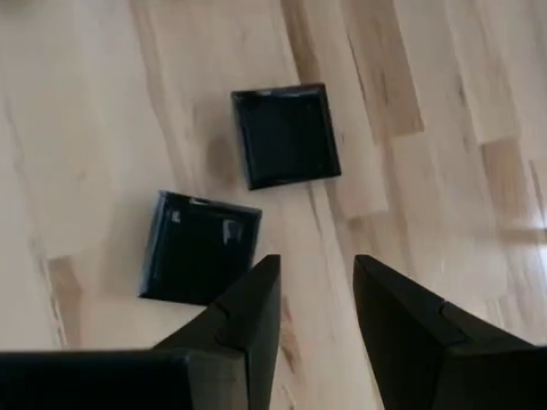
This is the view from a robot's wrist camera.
* **estimated width of the square black plate at x=282, y=114 (metres):** 0.063
* **the square black plate at x=282, y=114 distance from viewpoint (metres):** 0.245
